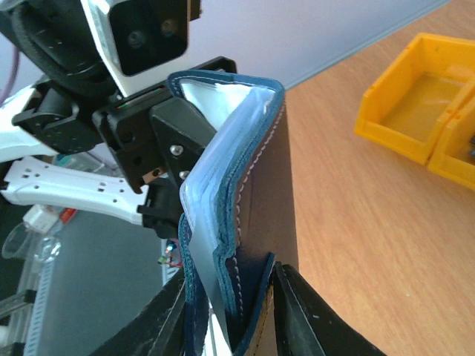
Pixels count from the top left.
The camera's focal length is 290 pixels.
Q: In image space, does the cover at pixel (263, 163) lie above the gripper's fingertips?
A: yes
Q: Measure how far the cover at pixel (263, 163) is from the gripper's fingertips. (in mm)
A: 42 mm
